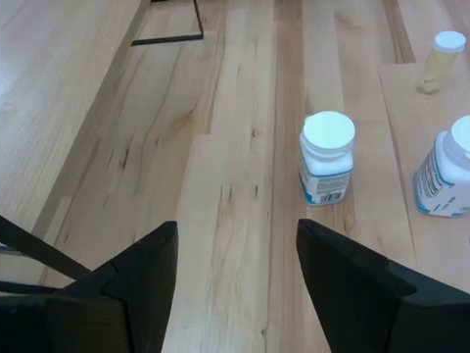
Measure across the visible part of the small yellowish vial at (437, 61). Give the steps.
Physical size ≈ 2.6 cm
Opposite edges: (428, 56), (451, 68)
Size in the image = √((451 − 428)² + (68 − 56)²) = 26 px
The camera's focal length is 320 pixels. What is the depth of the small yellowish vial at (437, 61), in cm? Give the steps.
Distance = focal length × physical size ÷ size in the image = 320 × 2.6 ÷ 26 = 32.0 cm
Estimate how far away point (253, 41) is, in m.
0.460
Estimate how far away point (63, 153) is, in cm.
20.3
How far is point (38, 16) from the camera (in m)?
0.314
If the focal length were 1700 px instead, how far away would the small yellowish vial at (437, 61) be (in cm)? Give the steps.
Distance = focal length × physical size ÷ size in the image = 1700 × 2.6 ÷ 26 = 170.0 cm
